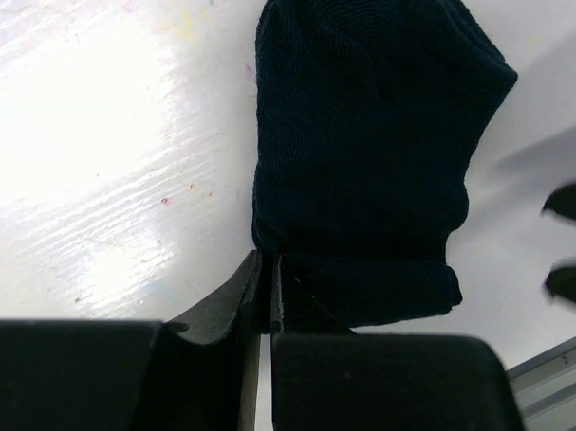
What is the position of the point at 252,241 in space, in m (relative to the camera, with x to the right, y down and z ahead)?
(-0.015, 0.011, 0.154)

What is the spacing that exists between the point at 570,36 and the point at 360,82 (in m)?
0.09

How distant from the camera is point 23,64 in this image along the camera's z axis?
125 mm

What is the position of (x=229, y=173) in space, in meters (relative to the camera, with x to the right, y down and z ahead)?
(-0.023, -0.016, 0.145)

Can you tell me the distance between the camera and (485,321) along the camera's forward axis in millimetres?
182

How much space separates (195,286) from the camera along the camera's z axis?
0.16 meters

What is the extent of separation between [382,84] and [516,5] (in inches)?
2.51

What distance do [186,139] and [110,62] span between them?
0.04 metres

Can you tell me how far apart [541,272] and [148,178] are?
0.18m

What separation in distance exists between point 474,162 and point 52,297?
0.18 metres

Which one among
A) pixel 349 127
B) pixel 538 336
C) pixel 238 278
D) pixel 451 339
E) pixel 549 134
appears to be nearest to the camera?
pixel 451 339

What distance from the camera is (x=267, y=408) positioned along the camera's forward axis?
0.06 m

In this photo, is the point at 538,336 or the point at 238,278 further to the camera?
the point at 538,336

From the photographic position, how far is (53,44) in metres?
0.12

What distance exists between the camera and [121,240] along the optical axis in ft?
0.48

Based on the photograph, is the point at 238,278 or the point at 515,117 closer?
the point at 238,278

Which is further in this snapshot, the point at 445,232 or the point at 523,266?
the point at 523,266

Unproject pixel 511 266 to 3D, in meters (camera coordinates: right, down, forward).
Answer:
(0.106, 0.024, 0.175)

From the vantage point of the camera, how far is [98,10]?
0.12m

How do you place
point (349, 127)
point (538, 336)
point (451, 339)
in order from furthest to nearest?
point (538, 336) > point (349, 127) > point (451, 339)

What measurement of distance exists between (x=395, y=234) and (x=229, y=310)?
0.09 m

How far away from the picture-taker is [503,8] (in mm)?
141

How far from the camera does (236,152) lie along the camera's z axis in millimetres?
143
